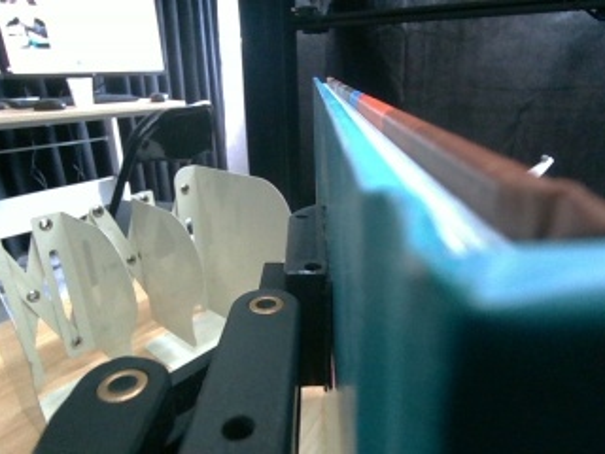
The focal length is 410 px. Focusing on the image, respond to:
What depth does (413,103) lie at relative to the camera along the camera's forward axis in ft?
4.560

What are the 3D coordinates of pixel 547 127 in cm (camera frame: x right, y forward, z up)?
(67.3, 111.3, 27.3)

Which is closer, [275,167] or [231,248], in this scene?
[231,248]

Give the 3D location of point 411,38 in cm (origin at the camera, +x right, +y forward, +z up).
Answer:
(35.8, 134.1, 61.9)

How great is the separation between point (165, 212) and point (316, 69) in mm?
1416

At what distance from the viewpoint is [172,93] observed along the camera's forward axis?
2.300 metres

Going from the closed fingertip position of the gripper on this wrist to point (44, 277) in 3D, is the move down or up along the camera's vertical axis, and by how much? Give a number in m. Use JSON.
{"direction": "down", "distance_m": 0.034}

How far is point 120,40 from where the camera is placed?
1807 mm

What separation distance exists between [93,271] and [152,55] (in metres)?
1.871

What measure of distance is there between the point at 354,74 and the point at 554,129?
71.6cm

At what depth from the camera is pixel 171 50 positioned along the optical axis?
2.230m

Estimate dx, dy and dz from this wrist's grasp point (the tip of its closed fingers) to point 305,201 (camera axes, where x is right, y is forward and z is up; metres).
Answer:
(0.002, 1.665, 0.118)

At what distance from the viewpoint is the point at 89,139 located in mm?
2073

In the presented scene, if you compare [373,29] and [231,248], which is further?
[373,29]

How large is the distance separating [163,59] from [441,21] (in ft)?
4.328

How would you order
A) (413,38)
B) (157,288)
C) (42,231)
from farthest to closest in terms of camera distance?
(413,38) > (157,288) > (42,231)

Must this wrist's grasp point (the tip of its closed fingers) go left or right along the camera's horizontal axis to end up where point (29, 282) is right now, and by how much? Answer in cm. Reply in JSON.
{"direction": "left", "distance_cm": 23.4}

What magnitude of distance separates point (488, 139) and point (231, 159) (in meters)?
1.807

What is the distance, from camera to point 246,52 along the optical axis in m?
1.532

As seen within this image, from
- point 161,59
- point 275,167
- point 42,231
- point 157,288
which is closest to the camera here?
point 42,231

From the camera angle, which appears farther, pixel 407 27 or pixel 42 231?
pixel 407 27

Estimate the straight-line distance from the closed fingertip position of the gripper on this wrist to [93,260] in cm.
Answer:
27.6

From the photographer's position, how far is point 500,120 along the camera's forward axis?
3.939 feet

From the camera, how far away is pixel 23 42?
5.146 feet

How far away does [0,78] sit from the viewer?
5.127 ft

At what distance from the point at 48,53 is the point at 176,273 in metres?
1.712

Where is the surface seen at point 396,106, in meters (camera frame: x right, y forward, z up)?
(0.329, 1.440, 0.422)
